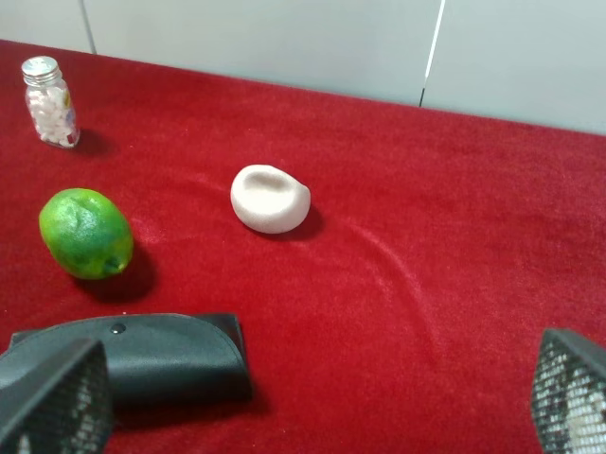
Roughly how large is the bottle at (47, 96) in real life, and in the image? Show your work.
True size ≈ 8.8 cm
Edges: (36, 56), (61, 147)
Apparent size = √((61 − 36)² + (147 − 56)²) = 94 px
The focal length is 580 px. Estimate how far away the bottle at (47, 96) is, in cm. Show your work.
Distance = focal length × true size ÷ apparent size = 580 × 8.8 ÷ 94 = 54.3 cm
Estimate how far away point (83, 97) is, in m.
0.64
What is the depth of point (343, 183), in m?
0.56
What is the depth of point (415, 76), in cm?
66.2
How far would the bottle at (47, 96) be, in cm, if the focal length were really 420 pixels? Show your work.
Distance = focal length × true size ÷ apparent size = 420 × 8.8 ÷ 94 = 39.3 cm
